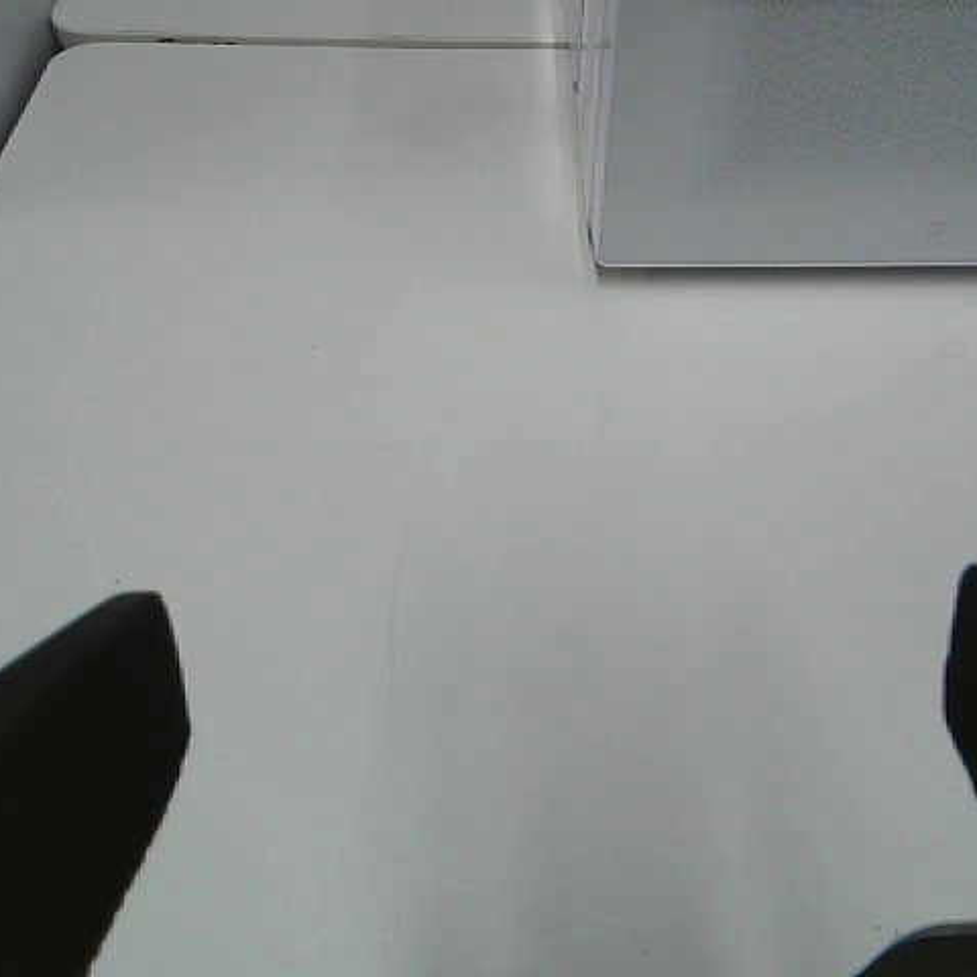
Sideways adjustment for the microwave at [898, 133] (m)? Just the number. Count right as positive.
0.161
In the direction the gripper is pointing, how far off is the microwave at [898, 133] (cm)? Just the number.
39.2
